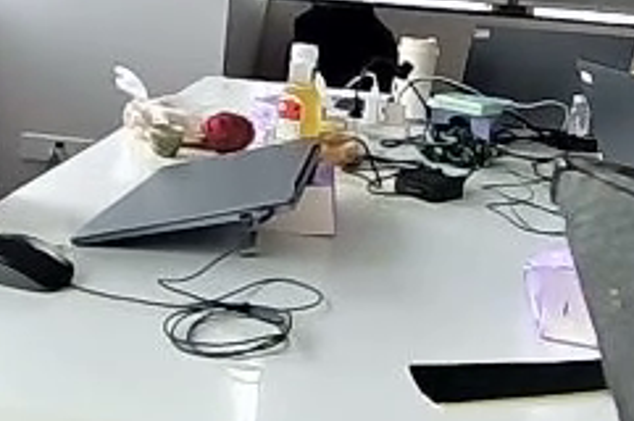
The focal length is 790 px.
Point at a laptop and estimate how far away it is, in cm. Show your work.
Pixel: (259, 188)
Endpoints: (97, 217), (311, 174)
Span in pixels = √((311 − 97)² + (217 − 174)²) = 218 px
Real span ≈ 24.1 cm
Depth = focal length × real span / span in pixels = 790 × 24.1 / 218 = 87.3 cm
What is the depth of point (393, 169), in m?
1.22
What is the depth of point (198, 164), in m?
1.05
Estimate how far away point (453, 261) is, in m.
0.87
